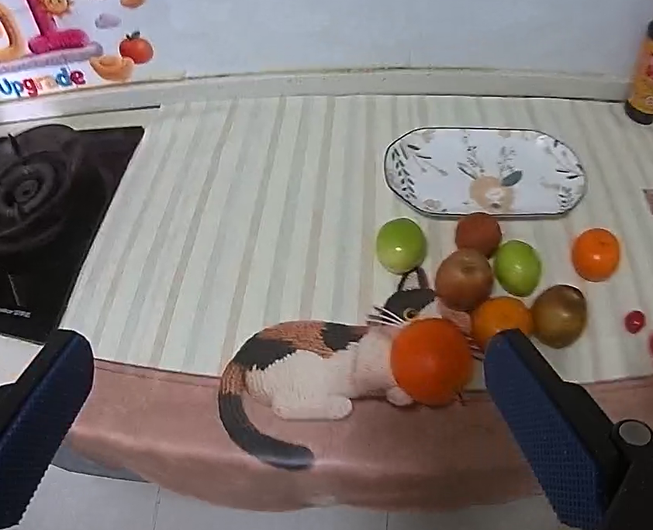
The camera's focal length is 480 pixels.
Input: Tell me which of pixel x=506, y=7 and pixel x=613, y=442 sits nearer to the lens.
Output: pixel x=613, y=442
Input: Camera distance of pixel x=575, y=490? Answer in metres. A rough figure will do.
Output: 0.08
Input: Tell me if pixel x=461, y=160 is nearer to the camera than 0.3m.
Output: nope
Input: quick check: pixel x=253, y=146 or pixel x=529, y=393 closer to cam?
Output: pixel x=529, y=393
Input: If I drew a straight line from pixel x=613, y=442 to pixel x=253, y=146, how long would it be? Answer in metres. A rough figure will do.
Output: 0.65
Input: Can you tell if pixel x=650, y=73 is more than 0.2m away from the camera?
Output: yep
